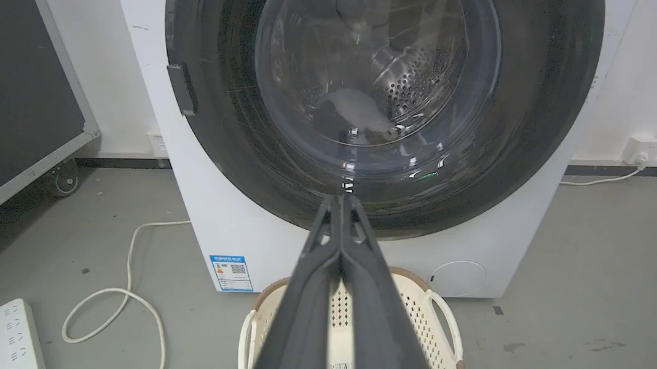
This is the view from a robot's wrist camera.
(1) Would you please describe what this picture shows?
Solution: A dark gripper reaches toward a white front-loading machine with a large round door, with a pale basket in front of it and a white cable on the grey floor.
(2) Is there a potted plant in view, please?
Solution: No, there is no potted plant in view.
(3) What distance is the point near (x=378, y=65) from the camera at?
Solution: roughly 41.3 centimetres
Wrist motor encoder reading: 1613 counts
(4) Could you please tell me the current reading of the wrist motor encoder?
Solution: The wrist motor encoder reads 1613 counts.
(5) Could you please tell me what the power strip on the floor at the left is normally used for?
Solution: It is normally used for plugging several electrical devices into one power supply.
